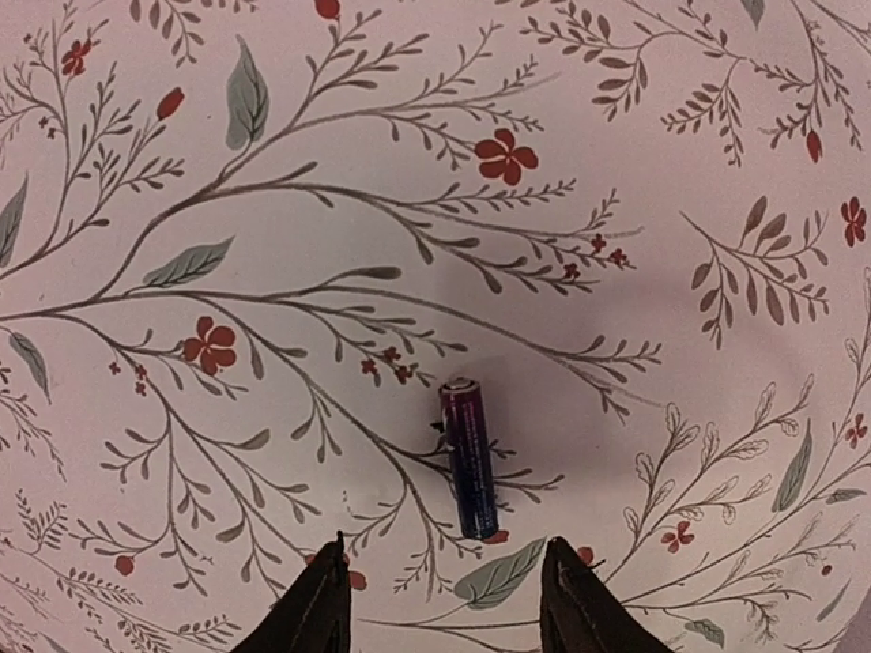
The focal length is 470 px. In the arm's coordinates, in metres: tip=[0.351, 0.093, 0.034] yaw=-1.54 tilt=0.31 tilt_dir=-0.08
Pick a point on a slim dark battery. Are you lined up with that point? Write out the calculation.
Slim dark battery: pixel (460, 395)
Going straight down, the gripper lands at: (439, 502)
Offset right in the picture ~ 0.005 m
Offset up in the picture ~ 0.033 m
Picture right, in the arm's axes = (cos(yaw), sin(yaw)) = (cos(-1.54), sin(-1.54)) = (0.031, -1.000)
Picture up, in the arm's axes = (-sin(yaw), cos(yaw)) = (1.000, 0.031)
Move = offset right * picture right + offset up * picture up = 0.005 * (0.031, -1.000) + 0.033 * (1.000, 0.031) = (0.033, -0.004) m
Target = tip + move = (0.351, 0.093) + (0.033, -0.004) = (0.384, 0.089) m
Distance to move = sqrt(0.033**2 + (-0.004)**2) = 0.033 m
Lined up (within 0.02 m)? 0.033 >= 0.02, so no
